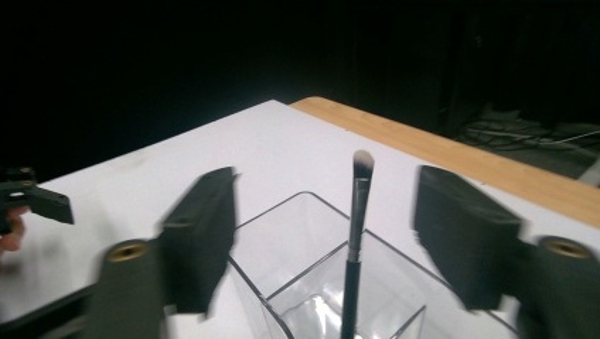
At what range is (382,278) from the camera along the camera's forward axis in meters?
0.160

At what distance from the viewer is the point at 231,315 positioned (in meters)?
0.233

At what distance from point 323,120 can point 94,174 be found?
34.6 centimetres

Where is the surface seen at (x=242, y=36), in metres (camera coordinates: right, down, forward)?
(-0.161, -0.380, 0.872)

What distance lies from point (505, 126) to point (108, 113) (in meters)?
1.972

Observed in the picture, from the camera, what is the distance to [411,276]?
142 mm

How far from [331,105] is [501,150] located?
1408 millimetres

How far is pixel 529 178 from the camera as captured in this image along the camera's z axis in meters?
0.359

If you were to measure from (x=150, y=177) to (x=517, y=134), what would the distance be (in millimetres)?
1913

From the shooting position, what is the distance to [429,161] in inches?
14.81

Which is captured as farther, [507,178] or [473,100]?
[473,100]

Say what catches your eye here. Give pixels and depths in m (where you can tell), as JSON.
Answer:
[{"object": "box", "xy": [297, 281], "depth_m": 0.140}, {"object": "brush", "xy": [360, 205]}]

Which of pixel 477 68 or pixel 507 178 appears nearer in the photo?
pixel 507 178

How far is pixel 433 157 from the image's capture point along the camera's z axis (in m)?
0.412

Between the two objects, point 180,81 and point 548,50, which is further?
point 548,50

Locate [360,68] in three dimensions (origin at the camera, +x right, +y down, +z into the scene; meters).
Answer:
(0.295, -0.491, 1.497)

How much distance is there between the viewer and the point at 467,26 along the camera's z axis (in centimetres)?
127.2

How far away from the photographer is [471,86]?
157.5cm
